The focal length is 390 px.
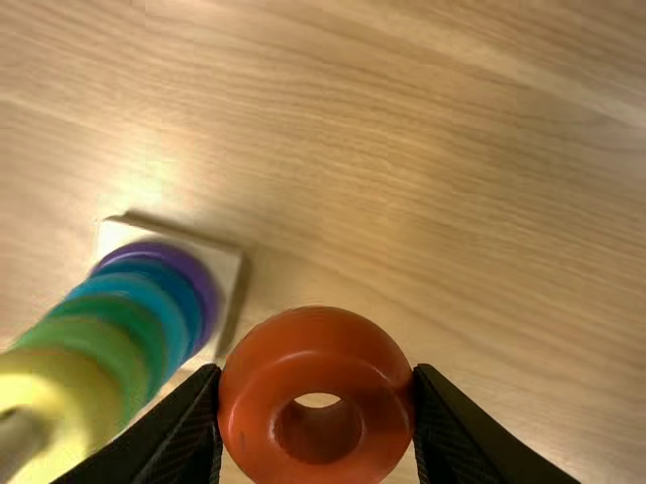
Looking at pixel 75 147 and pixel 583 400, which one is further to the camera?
pixel 583 400

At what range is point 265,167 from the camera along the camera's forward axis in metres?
0.24

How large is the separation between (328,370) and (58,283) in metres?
0.25

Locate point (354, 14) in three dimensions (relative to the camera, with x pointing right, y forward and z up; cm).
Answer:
(2.2, 22.5, 13.3)

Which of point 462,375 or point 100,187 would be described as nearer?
point 100,187

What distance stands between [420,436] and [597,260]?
24.4 centimetres

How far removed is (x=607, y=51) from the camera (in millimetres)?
232

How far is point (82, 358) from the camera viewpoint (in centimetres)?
13.6

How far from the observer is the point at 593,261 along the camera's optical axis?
10.27 inches

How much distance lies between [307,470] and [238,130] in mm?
202

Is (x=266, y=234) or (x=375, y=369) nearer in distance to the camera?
(x=375, y=369)

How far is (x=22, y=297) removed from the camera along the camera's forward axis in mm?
261

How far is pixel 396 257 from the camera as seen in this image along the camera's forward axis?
0.846 ft

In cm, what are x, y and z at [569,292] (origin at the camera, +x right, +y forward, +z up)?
(17.3, 26.5, -3.4)

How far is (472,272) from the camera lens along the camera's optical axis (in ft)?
0.86

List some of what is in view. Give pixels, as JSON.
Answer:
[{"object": "orange ring", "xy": [315, 343]}]

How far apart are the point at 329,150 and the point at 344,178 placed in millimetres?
20

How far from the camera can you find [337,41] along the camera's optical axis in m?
0.23
